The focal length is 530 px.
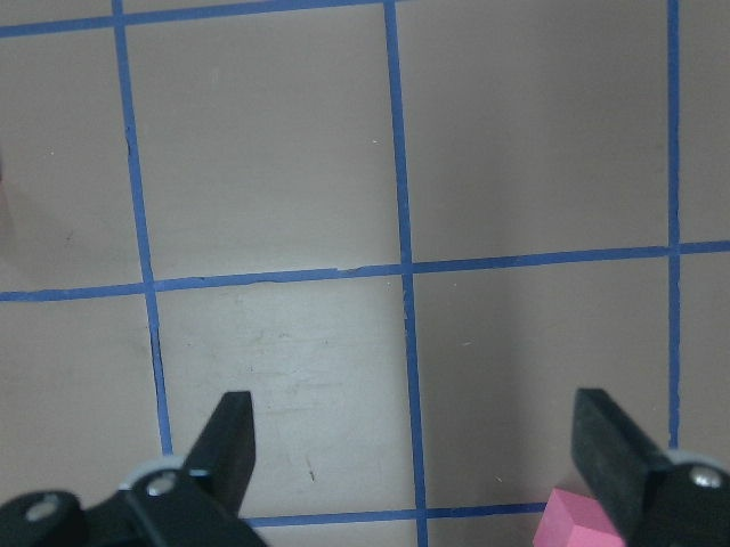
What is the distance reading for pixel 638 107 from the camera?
0.464 metres

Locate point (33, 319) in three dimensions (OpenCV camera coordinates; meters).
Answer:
(-0.320, 0.045, 0.499)

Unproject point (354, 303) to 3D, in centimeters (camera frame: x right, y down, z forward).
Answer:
(-1.8, 2.9, 49.1)

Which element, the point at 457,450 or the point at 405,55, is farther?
the point at 457,450

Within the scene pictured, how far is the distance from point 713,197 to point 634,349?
0.496 ft

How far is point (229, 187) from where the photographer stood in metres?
0.481

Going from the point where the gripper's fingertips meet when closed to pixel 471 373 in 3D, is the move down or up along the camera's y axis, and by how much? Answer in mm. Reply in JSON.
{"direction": "down", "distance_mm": 56}

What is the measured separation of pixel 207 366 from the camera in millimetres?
501

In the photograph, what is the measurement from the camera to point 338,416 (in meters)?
0.503

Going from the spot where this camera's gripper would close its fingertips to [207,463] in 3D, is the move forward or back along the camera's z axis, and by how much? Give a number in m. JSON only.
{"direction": "back", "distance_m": 0.050}

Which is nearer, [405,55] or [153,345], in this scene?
[405,55]

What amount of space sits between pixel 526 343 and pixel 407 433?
139 millimetres

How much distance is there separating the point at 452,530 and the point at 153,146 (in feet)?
1.493

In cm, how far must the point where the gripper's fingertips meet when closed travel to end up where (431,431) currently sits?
36.4

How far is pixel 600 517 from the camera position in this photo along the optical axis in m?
0.465

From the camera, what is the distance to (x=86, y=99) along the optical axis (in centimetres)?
47.6

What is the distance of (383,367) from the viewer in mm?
497

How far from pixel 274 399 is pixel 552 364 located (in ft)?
0.857

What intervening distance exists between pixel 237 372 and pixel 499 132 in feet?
1.061

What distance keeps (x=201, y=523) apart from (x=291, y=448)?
44.7 centimetres

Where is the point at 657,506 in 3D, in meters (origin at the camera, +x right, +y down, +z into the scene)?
(0.049, 0.041, 0.092)

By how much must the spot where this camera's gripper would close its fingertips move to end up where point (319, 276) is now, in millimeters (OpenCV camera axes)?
(-61, -34, 329)

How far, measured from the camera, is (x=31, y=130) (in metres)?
0.480

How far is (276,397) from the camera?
0.503 m
